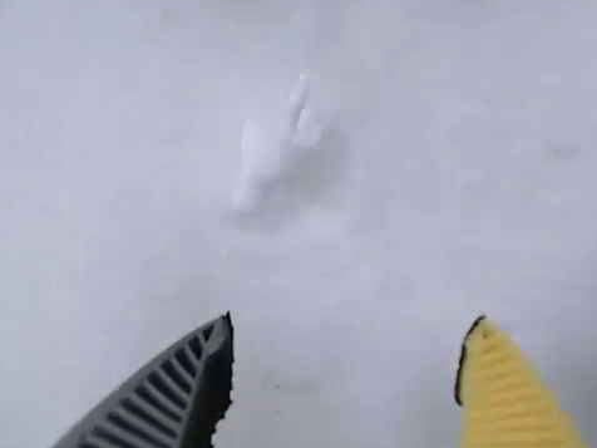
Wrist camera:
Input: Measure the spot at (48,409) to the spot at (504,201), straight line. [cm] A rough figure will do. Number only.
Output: 24
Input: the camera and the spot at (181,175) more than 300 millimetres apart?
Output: no
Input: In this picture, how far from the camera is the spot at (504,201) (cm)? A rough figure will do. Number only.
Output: 19
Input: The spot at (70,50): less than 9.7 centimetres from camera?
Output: no
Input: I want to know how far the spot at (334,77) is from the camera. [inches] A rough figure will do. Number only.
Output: 7
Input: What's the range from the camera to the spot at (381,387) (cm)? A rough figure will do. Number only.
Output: 24
